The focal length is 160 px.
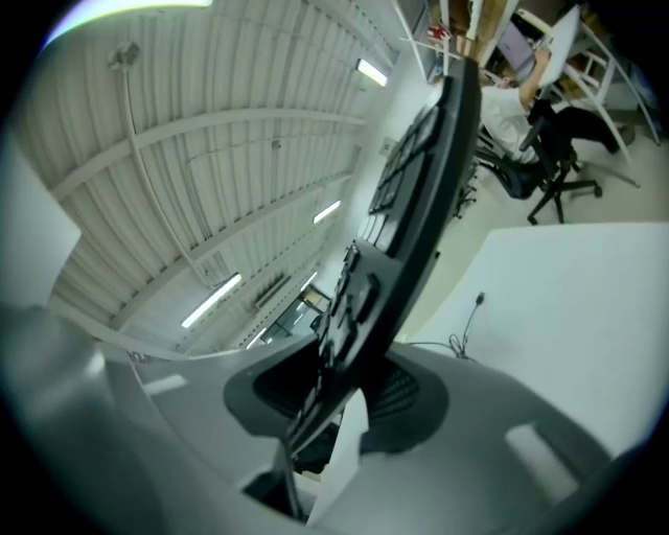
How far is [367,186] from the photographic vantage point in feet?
12.856

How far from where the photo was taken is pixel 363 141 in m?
3.203

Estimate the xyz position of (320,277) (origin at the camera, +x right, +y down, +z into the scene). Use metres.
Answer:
(-0.609, 0.623, 5.599)

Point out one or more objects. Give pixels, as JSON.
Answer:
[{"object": "keyboard", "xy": [418, 200]}]

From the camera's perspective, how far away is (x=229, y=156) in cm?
135.8

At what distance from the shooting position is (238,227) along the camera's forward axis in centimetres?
201.8

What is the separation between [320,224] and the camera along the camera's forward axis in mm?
4685

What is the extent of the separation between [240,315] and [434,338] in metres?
4.458

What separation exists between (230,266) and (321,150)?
274.5cm

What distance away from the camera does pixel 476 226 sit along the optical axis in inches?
63.93

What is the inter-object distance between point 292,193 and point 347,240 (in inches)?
115.01

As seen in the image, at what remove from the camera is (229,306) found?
2824 mm

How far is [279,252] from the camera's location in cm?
376.3

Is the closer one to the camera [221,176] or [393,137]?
[221,176]

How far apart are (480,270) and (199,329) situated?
391.9 centimetres

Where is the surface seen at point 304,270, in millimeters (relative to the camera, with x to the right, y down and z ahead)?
(-1104, 339, 5242)

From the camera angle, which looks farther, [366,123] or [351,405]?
[366,123]

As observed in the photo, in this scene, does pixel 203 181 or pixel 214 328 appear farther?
pixel 214 328
